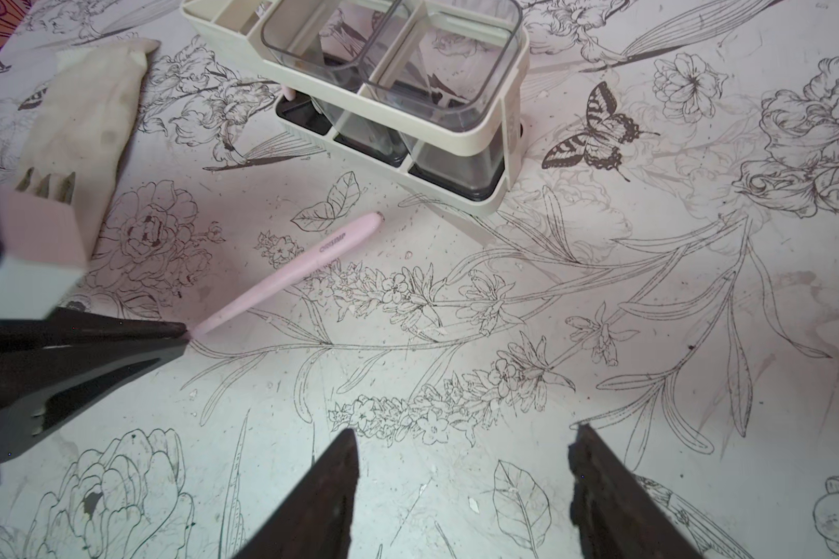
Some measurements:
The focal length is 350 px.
| left or right from the gripper to the pink brush at <350, 236> | Left |
| the pink brush at <350, 236> ahead of fingertips along the gripper's pointing direction | 0.129 m |
